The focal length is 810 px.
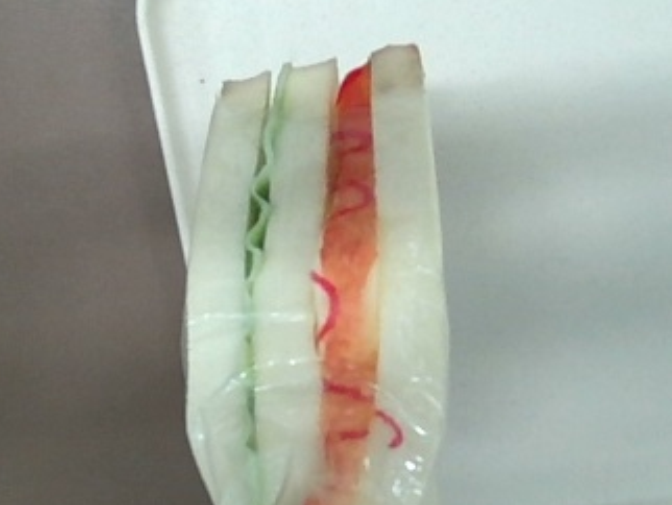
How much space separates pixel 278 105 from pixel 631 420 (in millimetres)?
222

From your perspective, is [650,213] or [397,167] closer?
[397,167]

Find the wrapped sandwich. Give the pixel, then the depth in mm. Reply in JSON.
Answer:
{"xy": [316, 341], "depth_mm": 148}

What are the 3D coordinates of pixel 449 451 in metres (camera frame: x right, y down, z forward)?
(0.047, 0.083, 0.330)

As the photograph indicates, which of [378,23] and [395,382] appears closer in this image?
[395,382]

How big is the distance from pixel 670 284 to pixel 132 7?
8.79 inches

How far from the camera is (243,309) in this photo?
0.156 meters

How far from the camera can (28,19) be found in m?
0.282

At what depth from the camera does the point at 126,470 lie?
331 mm

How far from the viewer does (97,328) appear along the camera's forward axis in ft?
1.027

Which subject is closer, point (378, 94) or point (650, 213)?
point (378, 94)

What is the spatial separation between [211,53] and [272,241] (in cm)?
14.1

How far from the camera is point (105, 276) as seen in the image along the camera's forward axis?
1.010 feet

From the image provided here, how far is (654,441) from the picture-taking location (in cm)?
33.1

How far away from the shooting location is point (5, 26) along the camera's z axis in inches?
11.12

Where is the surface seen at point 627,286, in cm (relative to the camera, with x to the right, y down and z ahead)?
(11.4, 1.4, 31.1)

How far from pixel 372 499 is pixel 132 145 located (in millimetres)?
196

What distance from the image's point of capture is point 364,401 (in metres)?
0.141
